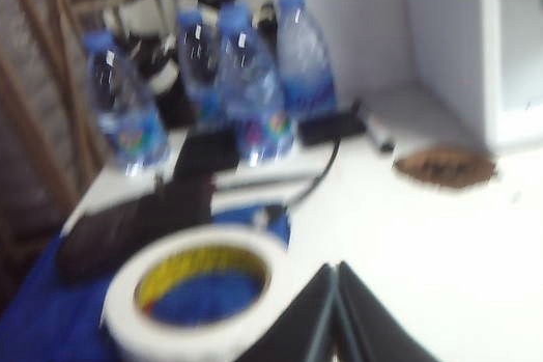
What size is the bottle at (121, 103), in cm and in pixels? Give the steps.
Physical span ≈ 16.4 cm
Opposite edges: (91, 32), (148, 165)
Span in pixels = √((148 - 91)² + (165 - 32)²) = 145 px
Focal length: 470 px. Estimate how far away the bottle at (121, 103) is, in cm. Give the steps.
Depth = focal length · physical span / span in pixels = 470 · 16.4 / 145 = 53.2 cm
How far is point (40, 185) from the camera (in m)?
1.952
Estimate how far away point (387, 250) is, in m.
0.381
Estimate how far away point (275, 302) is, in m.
0.291
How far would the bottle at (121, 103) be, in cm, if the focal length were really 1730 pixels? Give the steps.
Depth = focal length · physical span / span in pixels = 1730 · 16.4 / 145 = 195.7 cm
